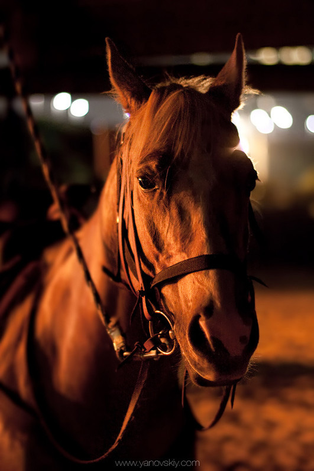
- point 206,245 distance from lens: 87.8 cm
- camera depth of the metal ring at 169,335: 99.4 cm
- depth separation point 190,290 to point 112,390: 25.9 cm
